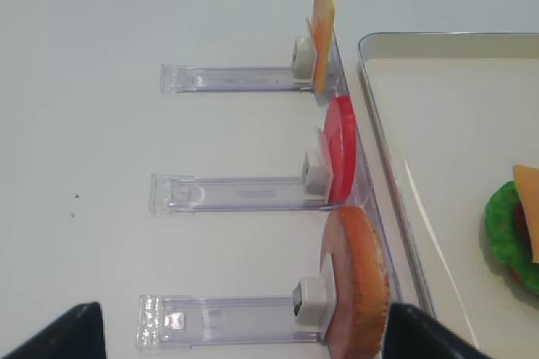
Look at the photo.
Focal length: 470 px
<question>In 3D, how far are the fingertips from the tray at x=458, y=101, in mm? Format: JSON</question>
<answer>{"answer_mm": 432}</answer>
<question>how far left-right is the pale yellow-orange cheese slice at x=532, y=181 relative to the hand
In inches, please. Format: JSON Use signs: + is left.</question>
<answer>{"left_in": -8.4}</answer>
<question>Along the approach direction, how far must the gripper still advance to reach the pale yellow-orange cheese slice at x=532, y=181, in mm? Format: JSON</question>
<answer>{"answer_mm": 227}</answer>
